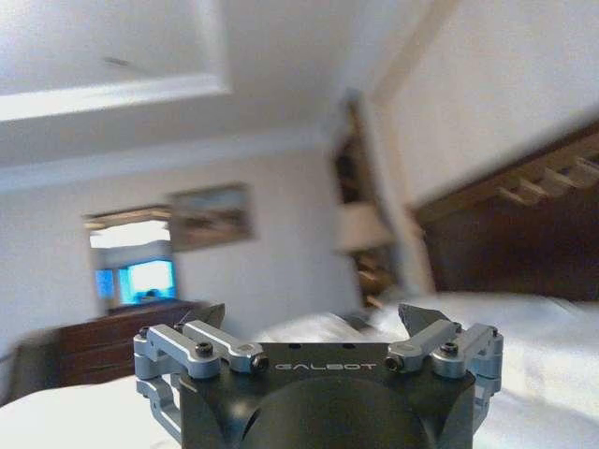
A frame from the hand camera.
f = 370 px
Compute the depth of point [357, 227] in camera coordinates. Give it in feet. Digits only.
8.0

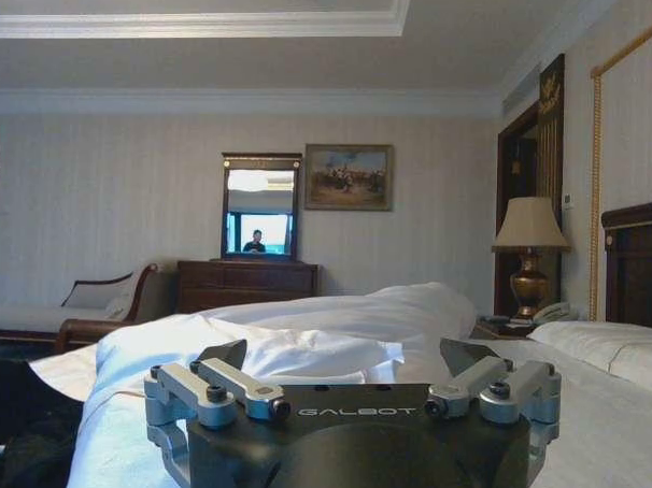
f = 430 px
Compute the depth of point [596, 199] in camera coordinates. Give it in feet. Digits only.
7.3

